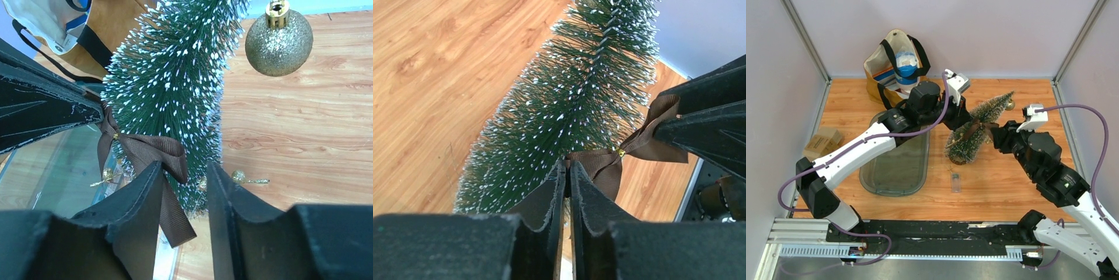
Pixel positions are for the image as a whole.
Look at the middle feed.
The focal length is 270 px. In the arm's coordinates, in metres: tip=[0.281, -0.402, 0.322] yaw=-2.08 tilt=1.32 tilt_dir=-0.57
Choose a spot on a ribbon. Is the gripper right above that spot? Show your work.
Ribbon: pixel (602, 167)
Spot straight below the gripper: (525, 222)
Error right in the picture ≈ 0.022 m
Error up in the picture ≈ 0.002 m
Picture right, in the arm's axes = (cos(yaw), sin(yaw)) = (cos(-2.08), sin(-2.08)) = (-0.487, -0.873)
Picture up, in the arm's axes = (-sin(yaw), cos(yaw)) = (0.873, -0.487)
Move = error right · picture right + error up · picture up = 0.022 · (-0.487, -0.873) + 0.002 · (0.873, -0.487) = (-0.009, -0.020) m
Goal = tip + move = (0.281, -0.402) + (-0.009, -0.020) = (0.272, -0.422) m
Length of the move = √((-0.009)² + (-0.020)²) = 0.022 m
Lined up (within 0.02 m)? 0.022 ≥ 0.02, so no
